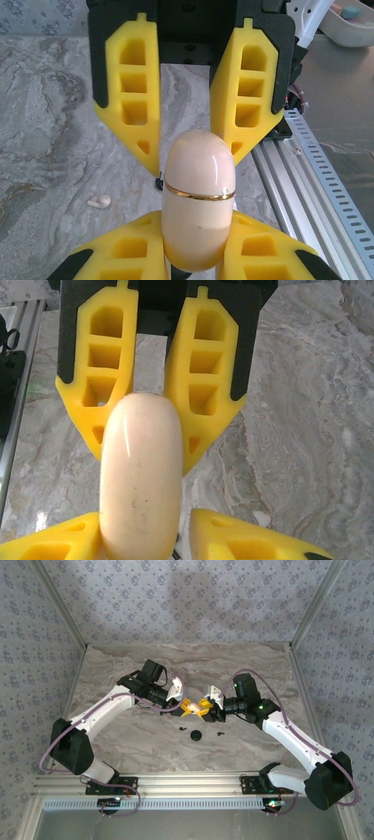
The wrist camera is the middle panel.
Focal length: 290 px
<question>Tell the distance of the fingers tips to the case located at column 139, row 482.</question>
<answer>Around 2.8 cm, I'd say.</answer>
